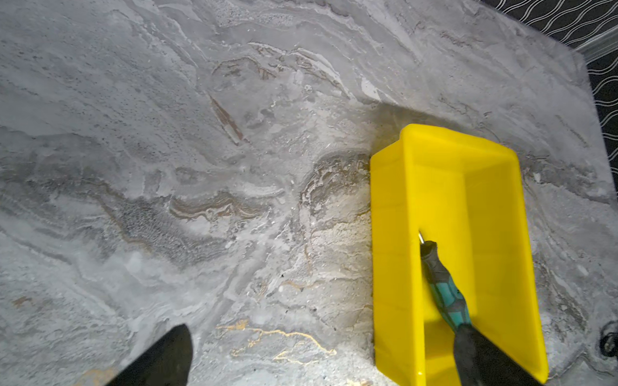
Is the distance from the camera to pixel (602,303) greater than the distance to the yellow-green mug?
Not found.
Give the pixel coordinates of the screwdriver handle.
(445,291)
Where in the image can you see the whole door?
Can't see any whole door.
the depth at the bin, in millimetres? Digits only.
262
